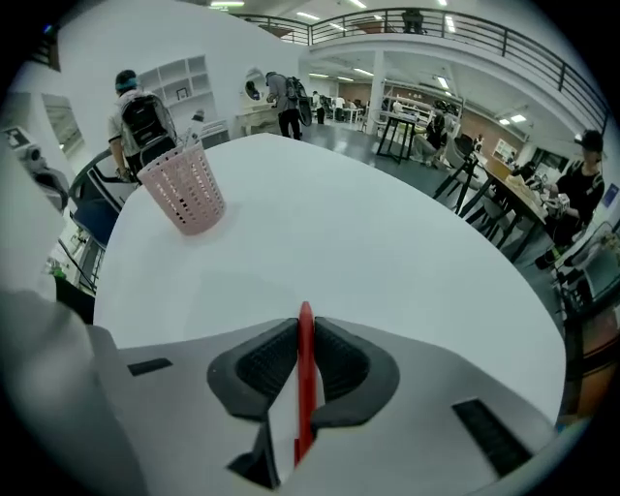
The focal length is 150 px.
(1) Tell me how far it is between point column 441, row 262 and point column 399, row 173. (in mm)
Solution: They're about 2356mm apart.
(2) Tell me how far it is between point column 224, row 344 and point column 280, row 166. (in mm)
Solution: They're about 319mm apart.
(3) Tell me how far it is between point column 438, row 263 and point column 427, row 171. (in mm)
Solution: They're about 3029mm apart.
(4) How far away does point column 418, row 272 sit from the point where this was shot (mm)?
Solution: Looks like 133mm.
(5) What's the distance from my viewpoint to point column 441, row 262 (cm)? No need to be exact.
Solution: 14cm, roughly.
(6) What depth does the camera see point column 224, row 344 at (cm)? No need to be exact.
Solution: Roughly 10cm.
